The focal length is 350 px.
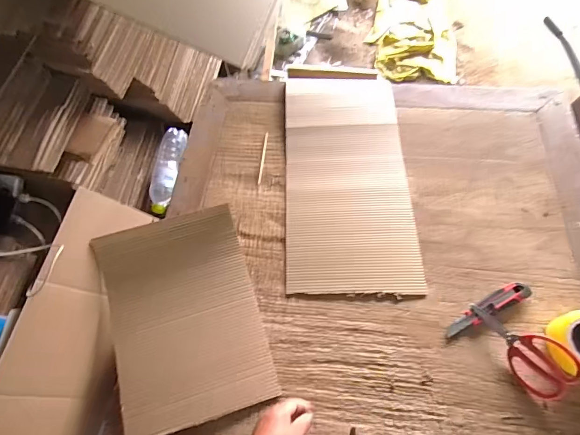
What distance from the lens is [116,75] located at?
677mm

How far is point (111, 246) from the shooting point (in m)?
0.69

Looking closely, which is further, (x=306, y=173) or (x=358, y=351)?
(x=306, y=173)

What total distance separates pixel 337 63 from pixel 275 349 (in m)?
1.44

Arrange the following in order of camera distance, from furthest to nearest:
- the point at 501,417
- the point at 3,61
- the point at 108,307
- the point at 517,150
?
the point at 517,150
the point at 108,307
the point at 501,417
the point at 3,61

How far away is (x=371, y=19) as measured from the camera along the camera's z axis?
1809mm

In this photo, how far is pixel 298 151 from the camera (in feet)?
2.87

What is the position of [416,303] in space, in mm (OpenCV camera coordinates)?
(253, 173, 699)

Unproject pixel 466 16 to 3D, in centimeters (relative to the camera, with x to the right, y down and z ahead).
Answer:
(86.4, -98.5, 170.3)

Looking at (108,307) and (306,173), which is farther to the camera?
(306,173)

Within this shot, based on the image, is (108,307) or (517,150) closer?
(108,307)

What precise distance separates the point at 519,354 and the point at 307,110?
0.70 meters

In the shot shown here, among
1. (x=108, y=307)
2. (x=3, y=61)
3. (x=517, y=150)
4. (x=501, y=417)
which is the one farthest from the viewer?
(x=517, y=150)

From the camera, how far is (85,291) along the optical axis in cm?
68.6

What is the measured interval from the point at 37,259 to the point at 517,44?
2.07 m

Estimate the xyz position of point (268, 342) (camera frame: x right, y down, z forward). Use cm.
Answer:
(-4.2, 24.7, 68.9)

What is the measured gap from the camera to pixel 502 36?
5.551 ft

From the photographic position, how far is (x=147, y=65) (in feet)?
2.50

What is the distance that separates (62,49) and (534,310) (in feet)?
3.32

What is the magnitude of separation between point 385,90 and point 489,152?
30.2 centimetres

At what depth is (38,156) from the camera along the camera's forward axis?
590mm

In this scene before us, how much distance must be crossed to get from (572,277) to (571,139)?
13.62 inches

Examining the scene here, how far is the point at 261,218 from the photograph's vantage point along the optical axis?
0.81m
